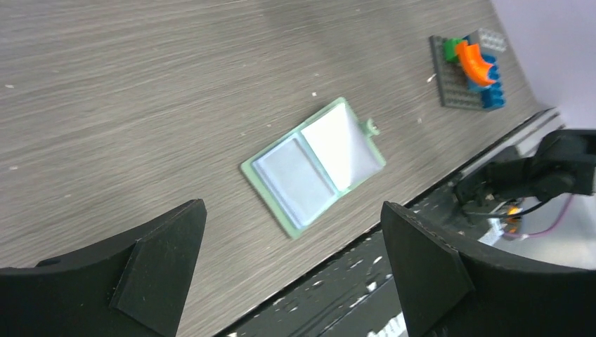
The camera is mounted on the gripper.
> What depth does the camera see the holder at column 291, row 210 at in millimeters? Return JSON.
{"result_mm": 341}
> How far is the spot at column 200, row 228 from the holder at column 291, row 210 in millimeters? Return JSON.
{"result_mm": 202}
> How far is the spot at column 216, row 98 located from the spot at column 266, row 253 in millimeters? Return JSON.
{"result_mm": 181}
> Between the spot at column 275, row 321 and the spot at column 143, row 208, how far is it in millimeters? Return JSON.
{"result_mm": 180}
> how far away is the spot at column 275, row 321 from the camera in this shot
(Unit: millimeters) Return JSON.
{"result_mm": 323}
> Say how far the spot at column 533, row 222 is from the spot at column 296, row 18. (Unit: millimeters) Return JSON.
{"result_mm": 553}
